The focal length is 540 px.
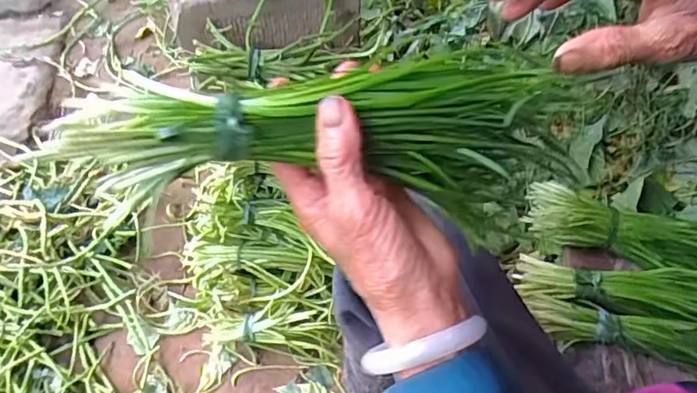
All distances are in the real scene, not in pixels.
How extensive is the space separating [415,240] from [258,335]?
1.813ft

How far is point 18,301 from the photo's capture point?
2.658ft

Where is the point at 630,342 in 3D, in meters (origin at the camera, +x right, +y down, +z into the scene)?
(0.282, 0.146, 0.540)

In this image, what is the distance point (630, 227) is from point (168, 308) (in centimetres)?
66.3

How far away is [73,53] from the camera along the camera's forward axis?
1245 millimetres

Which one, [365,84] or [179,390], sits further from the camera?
[179,390]

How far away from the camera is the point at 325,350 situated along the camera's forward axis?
803 millimetres

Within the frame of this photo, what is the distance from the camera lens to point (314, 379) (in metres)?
0.810

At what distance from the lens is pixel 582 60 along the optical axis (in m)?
0.289

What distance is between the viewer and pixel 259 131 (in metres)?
0.261

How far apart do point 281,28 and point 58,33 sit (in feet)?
2.645

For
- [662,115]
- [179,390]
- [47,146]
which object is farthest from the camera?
[47,146]

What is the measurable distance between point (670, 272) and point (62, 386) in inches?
31.41

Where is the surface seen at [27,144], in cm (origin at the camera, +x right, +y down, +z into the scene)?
(-63.6, -10.3, 107.0)

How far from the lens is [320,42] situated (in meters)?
0.721

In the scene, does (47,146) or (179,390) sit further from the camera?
(47,146)

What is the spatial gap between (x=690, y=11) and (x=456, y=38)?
1023 mm

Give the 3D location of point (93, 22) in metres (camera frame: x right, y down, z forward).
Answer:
(-0.611, -0.417, 1.296)

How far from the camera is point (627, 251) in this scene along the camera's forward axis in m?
0.594

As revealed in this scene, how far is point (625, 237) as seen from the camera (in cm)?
58.8

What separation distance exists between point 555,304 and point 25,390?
0.712 metres

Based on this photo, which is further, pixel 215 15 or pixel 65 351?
pixel 65 351

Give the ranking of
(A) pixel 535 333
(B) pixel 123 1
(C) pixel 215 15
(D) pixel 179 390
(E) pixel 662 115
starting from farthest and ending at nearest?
1. (B) pixel 123 1
2. (E) pixel 662 115
3. (D) pixel 179 390
4. (C) pixel 215 15
5. (A) pixel 535 333
